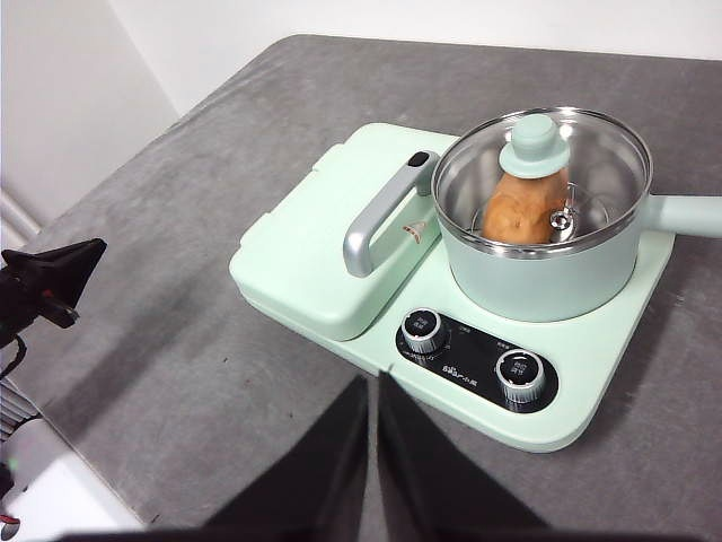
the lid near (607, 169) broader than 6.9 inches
No.
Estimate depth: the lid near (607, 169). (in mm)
Around 397 millimeters.
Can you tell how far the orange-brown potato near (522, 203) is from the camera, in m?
Around 0.38 meters.
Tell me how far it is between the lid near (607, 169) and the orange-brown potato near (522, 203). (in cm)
Around 8 centimeters.
